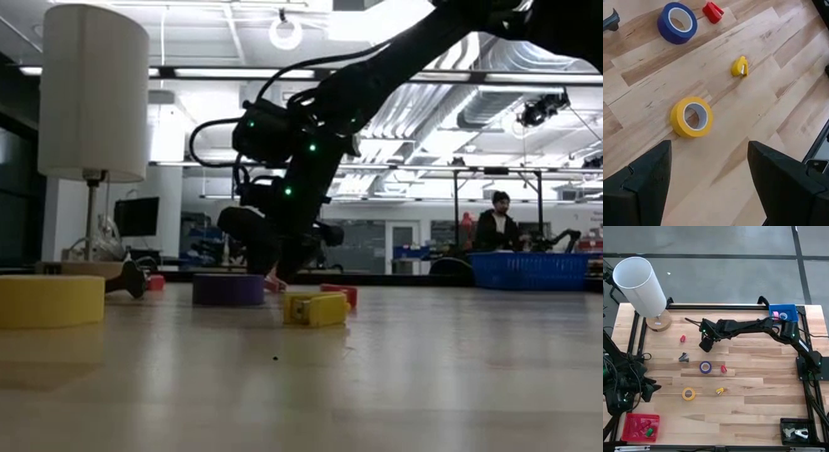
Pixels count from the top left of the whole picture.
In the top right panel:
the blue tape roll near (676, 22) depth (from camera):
13.9 inches
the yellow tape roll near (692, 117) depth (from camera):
13.0 inches
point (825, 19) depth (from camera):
27.7 inches
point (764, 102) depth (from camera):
17.6 inches
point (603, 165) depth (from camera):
9.7 inches
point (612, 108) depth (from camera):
10.4 inches
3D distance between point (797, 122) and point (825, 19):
16.4 inches
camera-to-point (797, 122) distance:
19.6 inches
